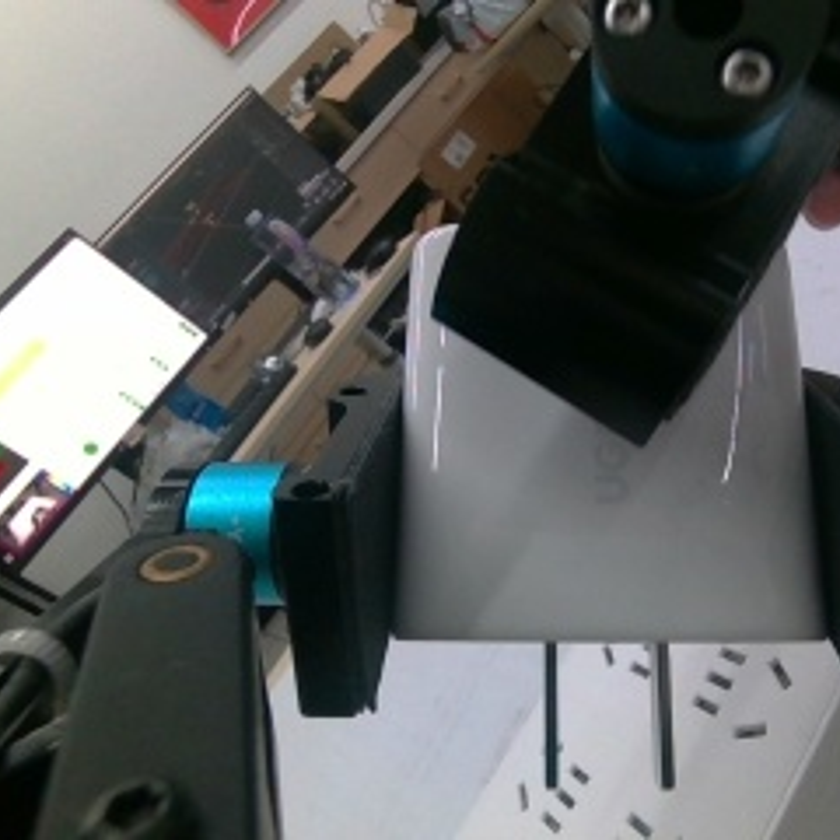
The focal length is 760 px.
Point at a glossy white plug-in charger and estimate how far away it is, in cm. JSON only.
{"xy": [582, 537], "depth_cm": 8.5}
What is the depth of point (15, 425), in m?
1.46
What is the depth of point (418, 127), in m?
2.61
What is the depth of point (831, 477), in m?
0.08
